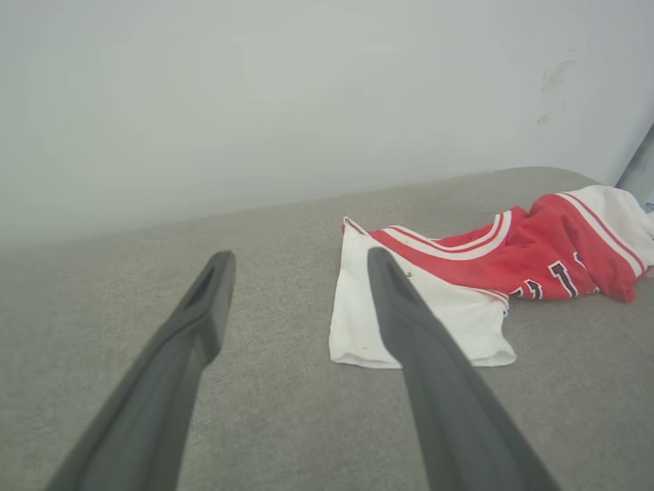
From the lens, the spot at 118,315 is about 27.0 cm away.
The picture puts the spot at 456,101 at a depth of 62.9 cm.
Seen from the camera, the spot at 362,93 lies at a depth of 54.4 cm.
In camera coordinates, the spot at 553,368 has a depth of 25.6 cm.
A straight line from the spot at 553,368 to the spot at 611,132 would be 97.9 cm long.
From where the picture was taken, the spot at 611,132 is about 90.6 cm away.
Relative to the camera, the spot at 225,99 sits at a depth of 46.8 cm.
